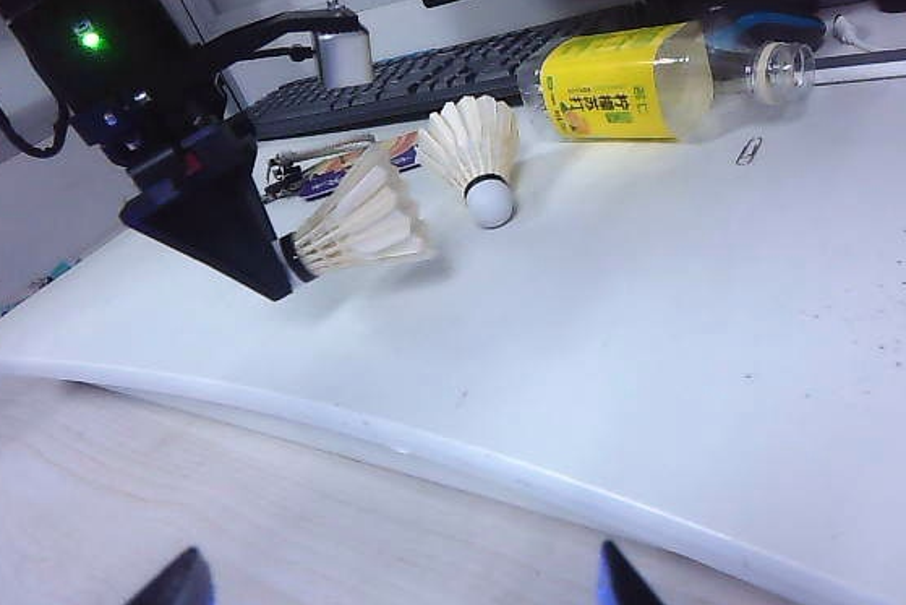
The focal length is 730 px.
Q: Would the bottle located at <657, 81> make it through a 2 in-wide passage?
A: no
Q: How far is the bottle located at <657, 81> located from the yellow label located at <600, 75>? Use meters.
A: Estimated: 0.036 m.
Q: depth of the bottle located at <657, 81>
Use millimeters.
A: Estimated at 403 mm.
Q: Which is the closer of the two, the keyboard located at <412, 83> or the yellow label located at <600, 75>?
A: The yellow label is the nearer one.
